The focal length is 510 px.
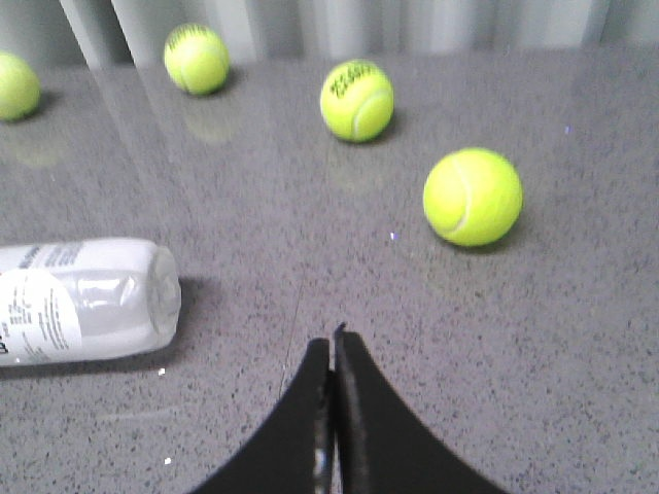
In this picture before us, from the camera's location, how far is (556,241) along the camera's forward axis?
0.37 m

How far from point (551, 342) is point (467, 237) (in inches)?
3.30

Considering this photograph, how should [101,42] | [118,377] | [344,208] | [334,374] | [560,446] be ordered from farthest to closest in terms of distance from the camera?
[101,42], [344,208], [118,377], [560,446], [334,374]

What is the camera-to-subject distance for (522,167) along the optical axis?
43.5 cm

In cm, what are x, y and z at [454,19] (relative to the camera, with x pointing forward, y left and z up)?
(58.2, -14.6, 24.6)

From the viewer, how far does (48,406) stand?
0.31m

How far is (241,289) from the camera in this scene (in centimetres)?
36.4

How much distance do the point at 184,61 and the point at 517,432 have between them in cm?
46.8

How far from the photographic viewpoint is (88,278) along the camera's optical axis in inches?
11.39

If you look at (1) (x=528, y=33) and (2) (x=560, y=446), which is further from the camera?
(1) (x=528, y=33)

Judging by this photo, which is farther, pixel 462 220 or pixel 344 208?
pixel 344 208

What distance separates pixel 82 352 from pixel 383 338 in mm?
179

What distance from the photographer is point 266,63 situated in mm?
625

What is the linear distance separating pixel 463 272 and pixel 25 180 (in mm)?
416

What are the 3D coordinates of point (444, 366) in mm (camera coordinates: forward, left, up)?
(305, -71, -79)

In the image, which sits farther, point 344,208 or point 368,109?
point 368,109

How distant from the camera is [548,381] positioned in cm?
29.2

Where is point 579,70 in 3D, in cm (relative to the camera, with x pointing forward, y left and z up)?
(54.1, -26.7, 17.4)

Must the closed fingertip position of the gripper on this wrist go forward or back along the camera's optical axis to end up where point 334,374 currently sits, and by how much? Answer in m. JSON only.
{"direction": "back", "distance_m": 0.020}

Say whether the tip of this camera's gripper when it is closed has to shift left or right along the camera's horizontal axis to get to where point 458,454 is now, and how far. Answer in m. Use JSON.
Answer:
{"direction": "right", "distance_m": 0.067}

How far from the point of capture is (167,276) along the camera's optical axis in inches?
12.78

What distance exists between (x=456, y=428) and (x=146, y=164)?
0.37 metres

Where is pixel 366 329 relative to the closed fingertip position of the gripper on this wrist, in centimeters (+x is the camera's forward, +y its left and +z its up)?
(21.3, -2.3, -3.0)

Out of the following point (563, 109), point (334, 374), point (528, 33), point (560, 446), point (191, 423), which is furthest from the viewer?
point (528, 33)

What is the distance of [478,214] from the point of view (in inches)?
13.21

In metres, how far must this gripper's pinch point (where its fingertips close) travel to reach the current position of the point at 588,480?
0.21

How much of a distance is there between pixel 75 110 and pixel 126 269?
0.37 m
